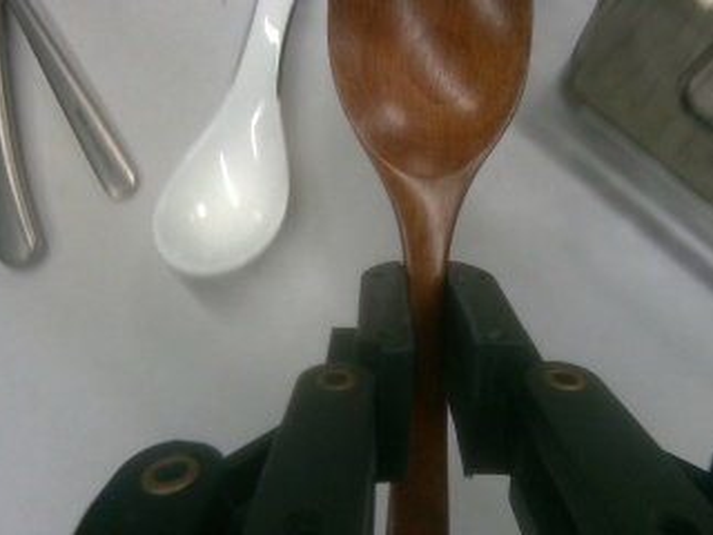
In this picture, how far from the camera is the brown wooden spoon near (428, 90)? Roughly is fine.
I'd say 8 centimeters.
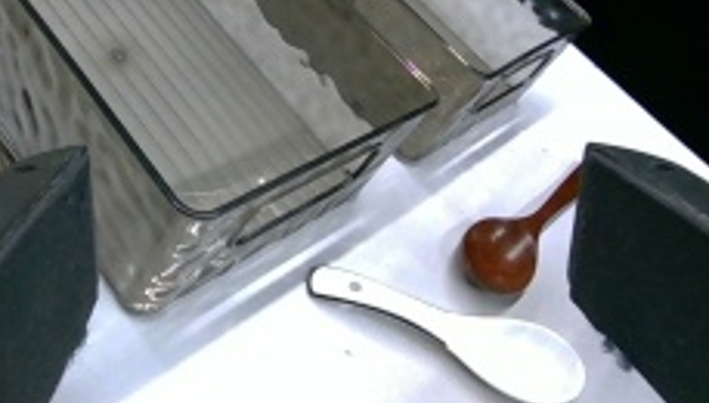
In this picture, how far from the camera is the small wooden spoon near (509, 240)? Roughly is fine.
I'd say 37 centimeters.
